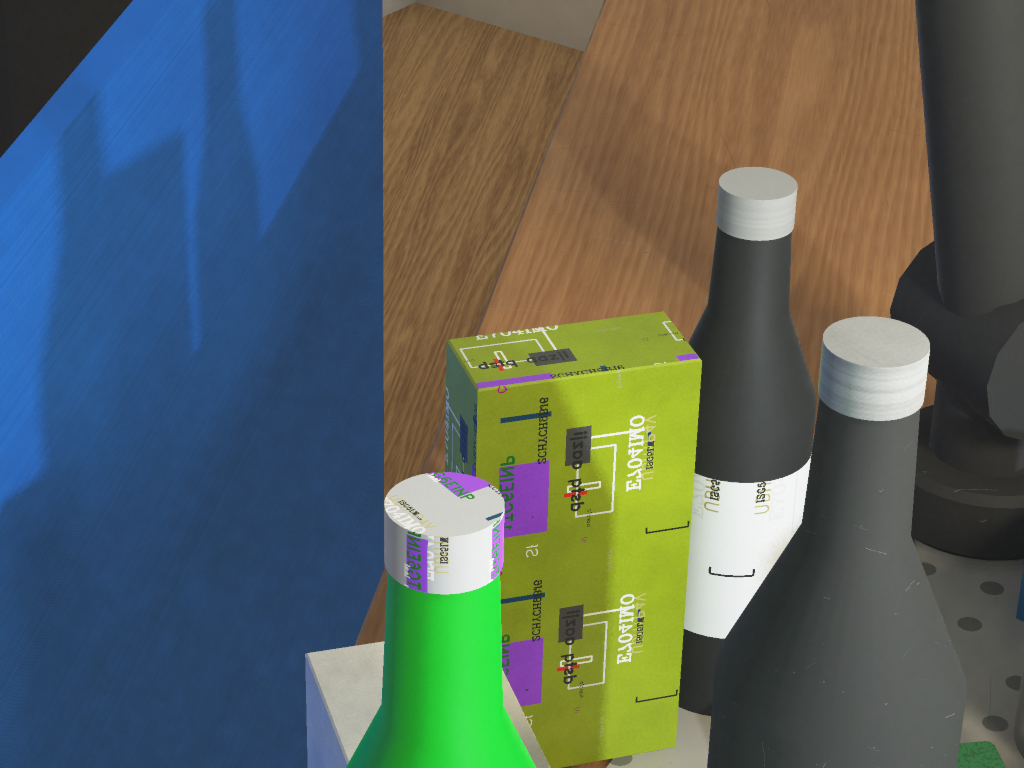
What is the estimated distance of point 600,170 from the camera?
152.0 cm

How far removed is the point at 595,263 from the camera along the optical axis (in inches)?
55.60

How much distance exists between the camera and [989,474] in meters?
1.150

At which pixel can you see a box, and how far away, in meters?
(586, 519), 0.957 meters

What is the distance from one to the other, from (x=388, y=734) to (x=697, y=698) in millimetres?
412

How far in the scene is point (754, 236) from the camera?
95.3 centimetres

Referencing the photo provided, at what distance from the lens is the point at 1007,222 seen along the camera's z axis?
1.079 m

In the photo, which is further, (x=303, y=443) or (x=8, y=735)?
(x=303, y=443)

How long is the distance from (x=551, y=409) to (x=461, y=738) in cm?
29.7

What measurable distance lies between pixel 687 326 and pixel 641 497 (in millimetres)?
399

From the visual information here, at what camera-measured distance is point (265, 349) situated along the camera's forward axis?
5.688 feet

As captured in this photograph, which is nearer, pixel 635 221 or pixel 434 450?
pixel 434 450

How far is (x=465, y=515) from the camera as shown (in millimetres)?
621

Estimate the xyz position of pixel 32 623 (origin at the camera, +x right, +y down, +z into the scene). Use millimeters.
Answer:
(-246, 123, 1290)

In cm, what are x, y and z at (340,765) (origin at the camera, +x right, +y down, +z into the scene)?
(-6.1, 13.7, 89.9)

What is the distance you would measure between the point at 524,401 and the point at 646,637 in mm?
128

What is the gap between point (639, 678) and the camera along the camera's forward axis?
1.004 m

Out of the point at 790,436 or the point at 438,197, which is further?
the point at 438,197
